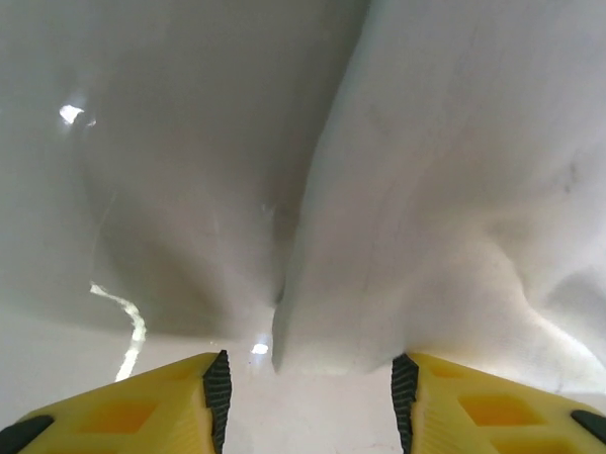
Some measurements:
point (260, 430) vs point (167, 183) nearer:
point (167, 183)
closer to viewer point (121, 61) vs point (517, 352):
point (121, 61)
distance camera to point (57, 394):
10.5cm
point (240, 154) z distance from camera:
7.1cm
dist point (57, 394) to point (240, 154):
8.7cm
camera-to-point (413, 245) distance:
8.6cm
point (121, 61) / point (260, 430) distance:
11.4cm
